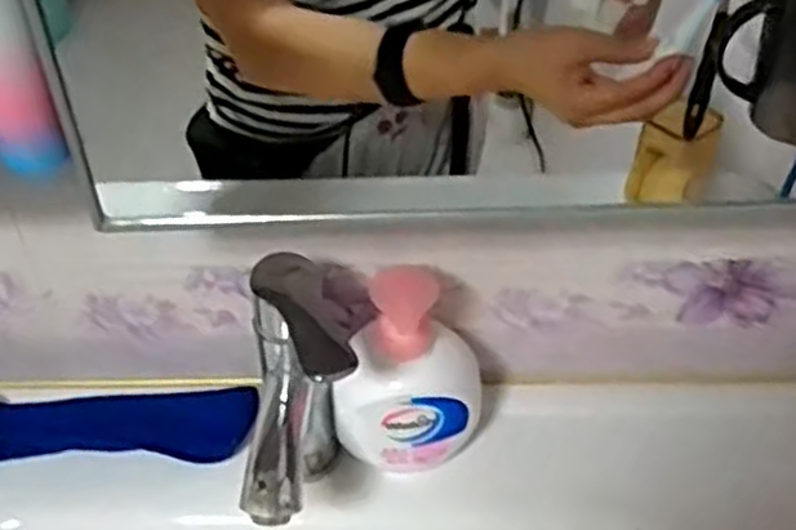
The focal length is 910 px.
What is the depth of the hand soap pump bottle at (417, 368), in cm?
61.2
